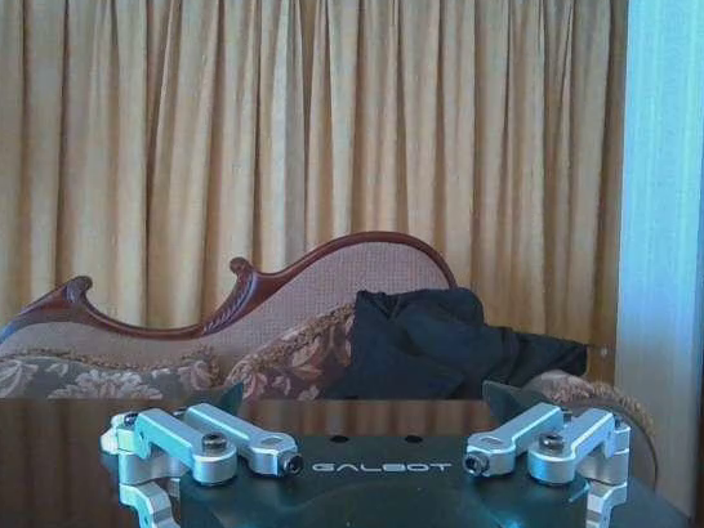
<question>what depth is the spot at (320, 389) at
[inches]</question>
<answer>59.5 inches from the camera.</answer>
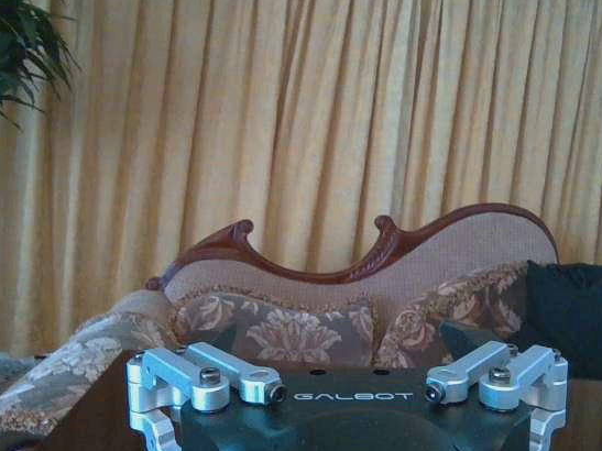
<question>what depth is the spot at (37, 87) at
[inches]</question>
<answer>81.1 inches from the camera.</answer>
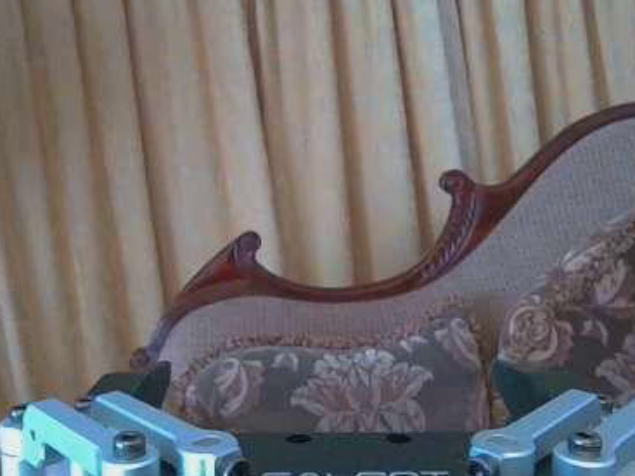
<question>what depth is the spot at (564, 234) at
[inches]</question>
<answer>68.3 inches from the camera.</answer>
